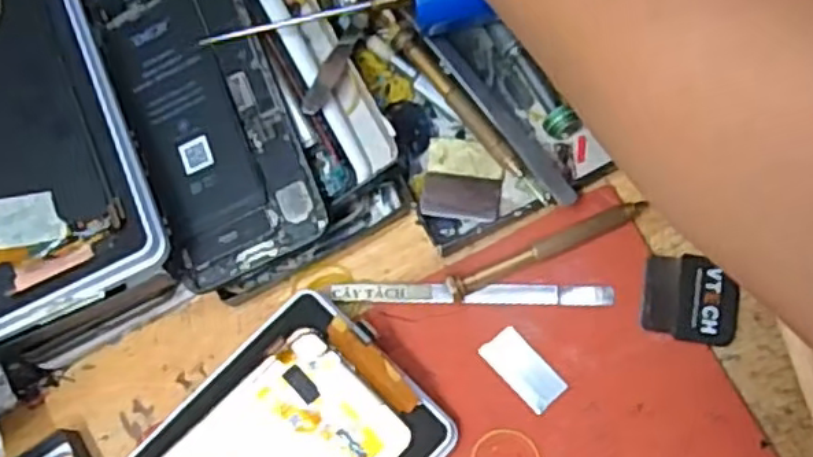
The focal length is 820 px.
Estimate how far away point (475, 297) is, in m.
0.371
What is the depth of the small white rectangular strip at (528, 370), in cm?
36.8
